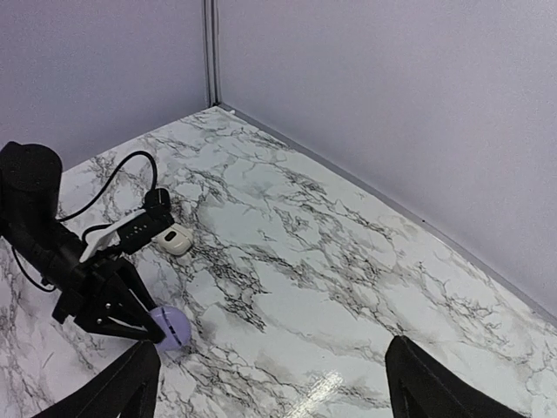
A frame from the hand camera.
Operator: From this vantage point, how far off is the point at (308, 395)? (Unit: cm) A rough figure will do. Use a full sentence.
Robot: From where the picture was taken, the point at (308, 395) is about 29 cm away.
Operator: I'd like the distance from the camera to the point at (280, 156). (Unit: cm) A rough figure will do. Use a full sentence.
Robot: The distance between the lens and the point at (280, 156) is 62 cm.
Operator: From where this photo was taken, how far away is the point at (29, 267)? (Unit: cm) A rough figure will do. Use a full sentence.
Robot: Seen from the camera, the point at (29, 267) lies at a depth of 38 cm.
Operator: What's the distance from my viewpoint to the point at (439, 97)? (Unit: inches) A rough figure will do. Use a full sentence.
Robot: The point at (439, 97) appears at a camera distance of 15 in.
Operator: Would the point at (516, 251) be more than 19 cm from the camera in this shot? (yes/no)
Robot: Yes.
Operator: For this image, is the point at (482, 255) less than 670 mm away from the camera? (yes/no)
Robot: Yes.
